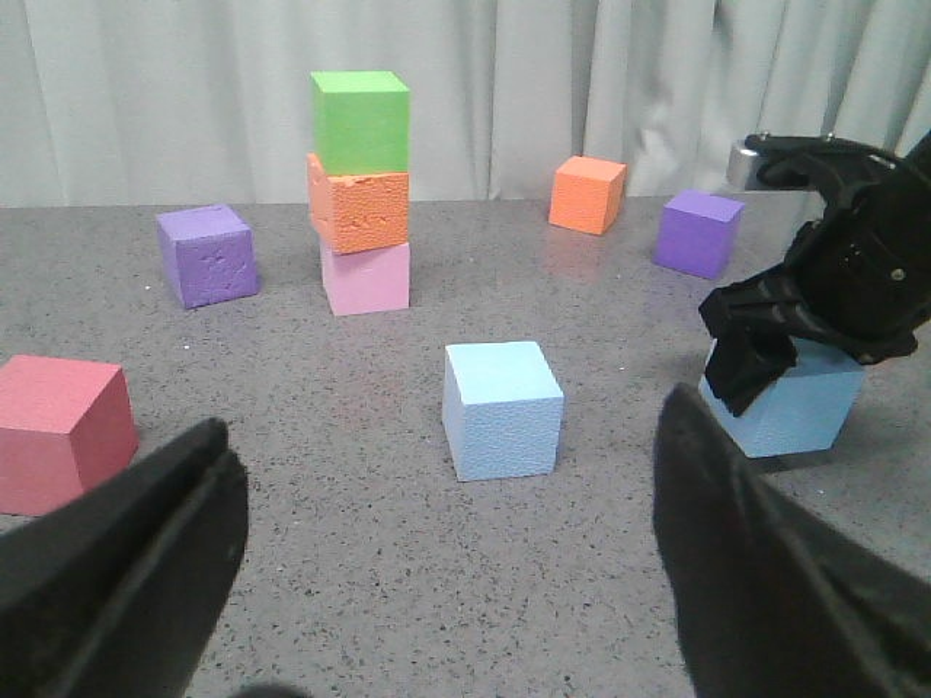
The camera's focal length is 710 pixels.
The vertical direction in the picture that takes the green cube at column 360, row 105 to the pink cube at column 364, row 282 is down.
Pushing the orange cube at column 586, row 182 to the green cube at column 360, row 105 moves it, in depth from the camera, closer
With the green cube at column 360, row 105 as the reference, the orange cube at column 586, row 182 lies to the right in the picture.
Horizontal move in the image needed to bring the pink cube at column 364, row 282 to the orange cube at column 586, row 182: right.
